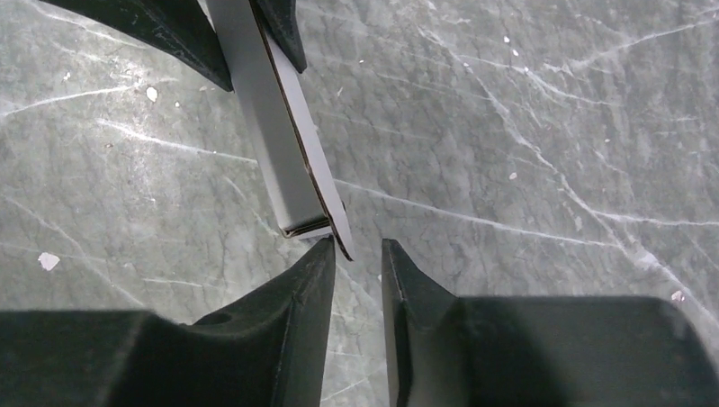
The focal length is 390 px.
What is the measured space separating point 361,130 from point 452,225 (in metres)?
0.08

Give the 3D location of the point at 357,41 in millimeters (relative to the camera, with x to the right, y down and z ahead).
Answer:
(-1, -103, 247)

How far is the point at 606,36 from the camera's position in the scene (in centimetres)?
26.8

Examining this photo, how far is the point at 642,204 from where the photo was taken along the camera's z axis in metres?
0.26

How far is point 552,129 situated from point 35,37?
1.047ft

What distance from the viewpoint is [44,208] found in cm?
21.8

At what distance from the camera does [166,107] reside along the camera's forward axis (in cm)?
23.0

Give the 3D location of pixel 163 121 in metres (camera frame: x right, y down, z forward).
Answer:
(-0.114, -0.048, 0.229)

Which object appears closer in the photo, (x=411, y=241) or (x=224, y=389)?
(x=224, y=389)

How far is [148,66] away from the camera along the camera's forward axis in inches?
9.12

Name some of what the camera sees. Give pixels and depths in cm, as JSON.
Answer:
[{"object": "carton", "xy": [282, 140], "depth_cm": 14.8}]

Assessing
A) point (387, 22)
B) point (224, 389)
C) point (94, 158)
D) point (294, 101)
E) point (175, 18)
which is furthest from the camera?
point (387, 22)

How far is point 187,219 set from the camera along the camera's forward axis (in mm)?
225

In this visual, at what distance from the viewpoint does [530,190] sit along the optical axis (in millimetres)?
251

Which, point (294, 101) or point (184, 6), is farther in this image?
point (294, 101)

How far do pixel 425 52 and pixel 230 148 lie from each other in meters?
0.14

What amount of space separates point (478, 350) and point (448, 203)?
0.713ft

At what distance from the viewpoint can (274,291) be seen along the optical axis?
96 millimetres
